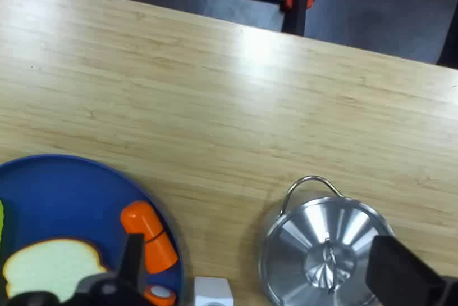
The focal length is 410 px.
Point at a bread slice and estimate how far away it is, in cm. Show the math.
Location: (55, 266)
Edges: (5, 279), (100, 262)
Size in pixels = √((100 − 5)² + (279 − 262)²) = 97 px
True size ≈ 9.4 cm
Distance = focal length × true size ÷ size in pixels = 410 × 9.4 ÷ 97 = 39.7 cm
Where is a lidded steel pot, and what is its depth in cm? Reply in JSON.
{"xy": [324, 262], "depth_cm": 36.1}
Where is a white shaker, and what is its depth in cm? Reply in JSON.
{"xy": [214, 304], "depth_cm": 36.3}
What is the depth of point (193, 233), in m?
0.415
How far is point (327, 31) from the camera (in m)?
0.602
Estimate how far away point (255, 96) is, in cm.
38.1
